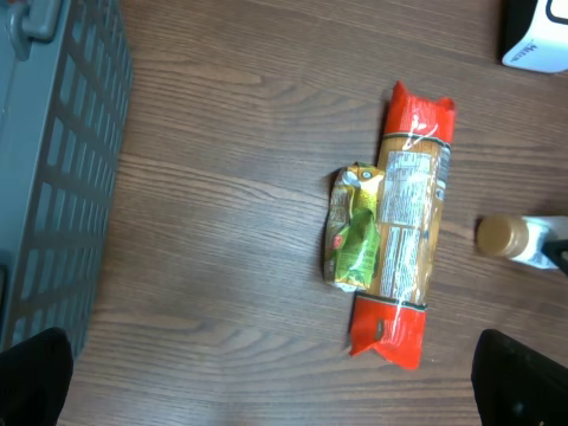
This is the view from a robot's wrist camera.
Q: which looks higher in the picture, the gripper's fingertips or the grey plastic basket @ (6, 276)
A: the grey plastic basket @ (6, 276)
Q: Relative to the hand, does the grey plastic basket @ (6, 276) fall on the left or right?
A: left
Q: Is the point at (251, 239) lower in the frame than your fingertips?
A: no
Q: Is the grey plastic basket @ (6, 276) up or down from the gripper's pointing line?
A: down
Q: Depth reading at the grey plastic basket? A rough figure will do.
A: 171 mm
